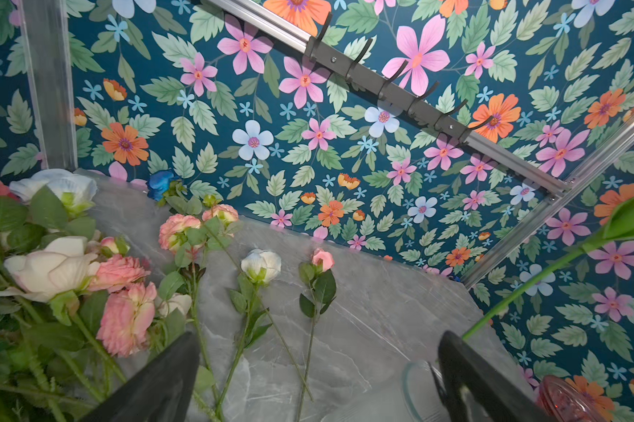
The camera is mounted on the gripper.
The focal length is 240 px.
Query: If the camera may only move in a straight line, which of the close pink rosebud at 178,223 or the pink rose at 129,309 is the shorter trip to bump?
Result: the pink rose
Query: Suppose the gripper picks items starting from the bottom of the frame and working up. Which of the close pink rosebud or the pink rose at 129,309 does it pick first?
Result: the pink rose
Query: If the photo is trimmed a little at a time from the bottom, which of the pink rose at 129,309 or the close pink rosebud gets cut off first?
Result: the pink rose
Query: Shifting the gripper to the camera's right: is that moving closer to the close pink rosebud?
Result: no
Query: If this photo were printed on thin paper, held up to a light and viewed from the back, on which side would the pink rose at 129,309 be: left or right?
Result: right
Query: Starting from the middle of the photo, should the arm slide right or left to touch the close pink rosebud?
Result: left
